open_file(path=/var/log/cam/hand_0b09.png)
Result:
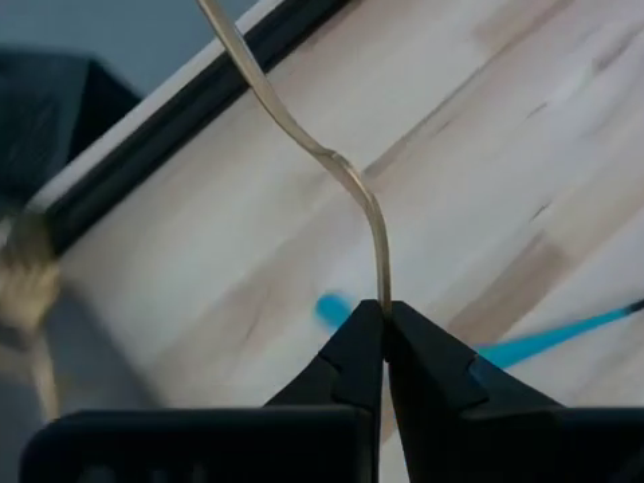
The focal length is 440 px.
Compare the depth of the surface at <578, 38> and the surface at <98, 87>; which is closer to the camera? surface at <578, 38>
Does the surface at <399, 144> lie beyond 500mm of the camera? no
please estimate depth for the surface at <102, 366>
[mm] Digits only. 281
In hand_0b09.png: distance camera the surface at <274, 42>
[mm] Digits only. 286
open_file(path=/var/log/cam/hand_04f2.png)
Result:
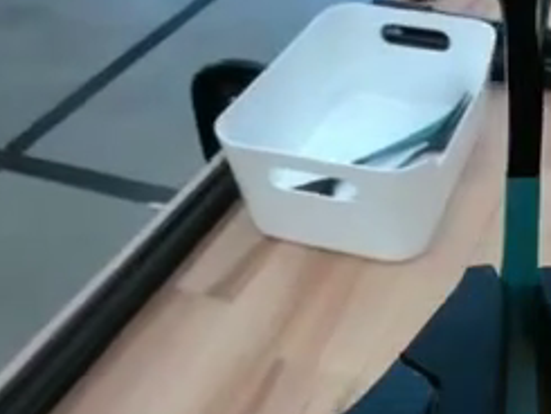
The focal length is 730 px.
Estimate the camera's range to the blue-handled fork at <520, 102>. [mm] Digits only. 100
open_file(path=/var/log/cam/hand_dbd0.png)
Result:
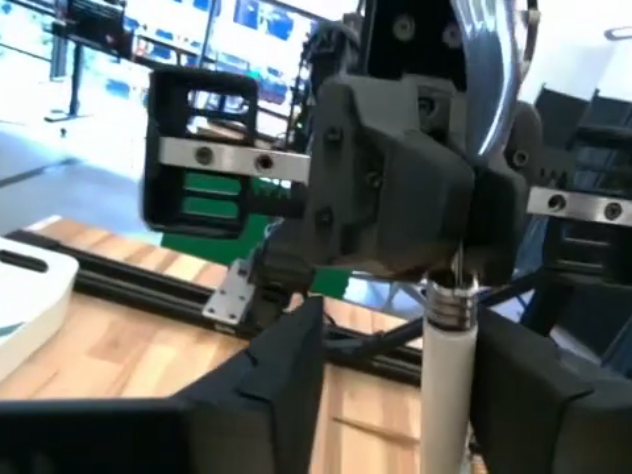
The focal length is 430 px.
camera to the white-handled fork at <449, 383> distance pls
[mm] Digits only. 86
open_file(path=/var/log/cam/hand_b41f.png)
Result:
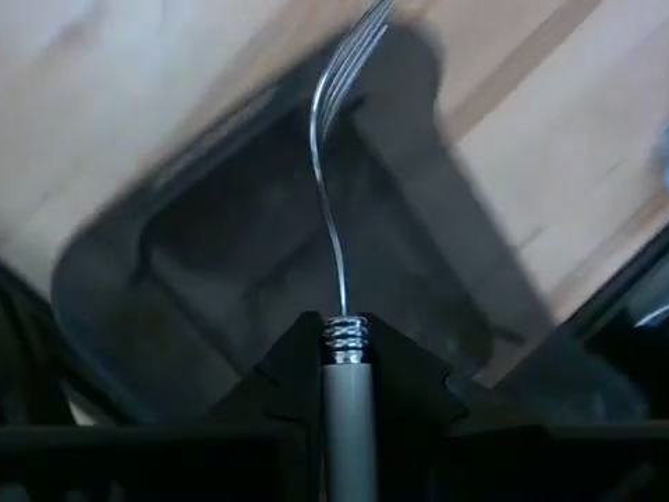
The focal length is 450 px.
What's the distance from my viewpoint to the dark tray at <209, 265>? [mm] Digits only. 210
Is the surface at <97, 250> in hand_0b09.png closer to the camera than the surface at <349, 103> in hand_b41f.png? no
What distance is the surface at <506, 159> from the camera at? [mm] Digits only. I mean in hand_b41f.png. 244
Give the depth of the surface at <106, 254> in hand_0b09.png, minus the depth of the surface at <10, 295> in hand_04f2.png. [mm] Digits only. -1455
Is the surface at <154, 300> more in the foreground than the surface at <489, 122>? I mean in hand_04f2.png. yes
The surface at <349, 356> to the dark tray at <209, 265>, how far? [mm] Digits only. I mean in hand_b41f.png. 139
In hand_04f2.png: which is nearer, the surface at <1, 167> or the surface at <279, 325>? surface at <279, 325>
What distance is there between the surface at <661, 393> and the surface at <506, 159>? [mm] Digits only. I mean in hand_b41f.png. 192
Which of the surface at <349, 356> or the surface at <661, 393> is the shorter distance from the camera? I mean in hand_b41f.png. surface at <349, 356>
